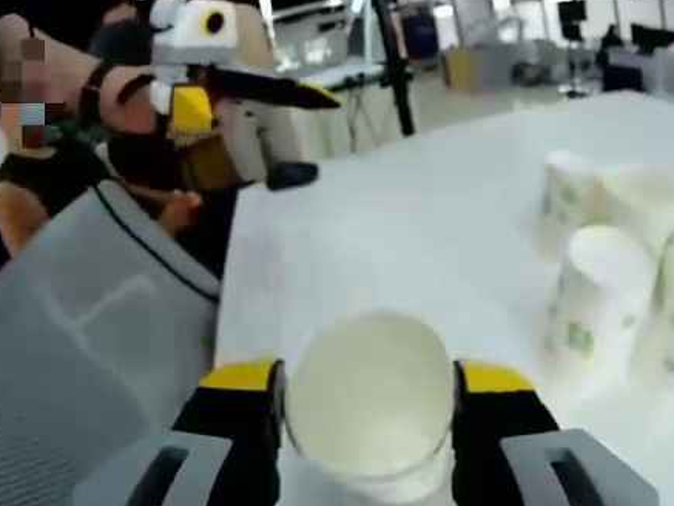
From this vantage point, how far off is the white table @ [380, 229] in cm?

about 36.1 cm

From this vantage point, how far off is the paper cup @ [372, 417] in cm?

about 8.9 cm

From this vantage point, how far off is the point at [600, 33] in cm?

about 264.8 cm

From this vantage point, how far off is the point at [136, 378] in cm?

about 21.2 cm

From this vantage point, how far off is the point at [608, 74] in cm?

about 264.0 cm

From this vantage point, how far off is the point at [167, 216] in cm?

about 72.9 cm

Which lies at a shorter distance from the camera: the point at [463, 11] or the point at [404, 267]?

the point at [404, 267]

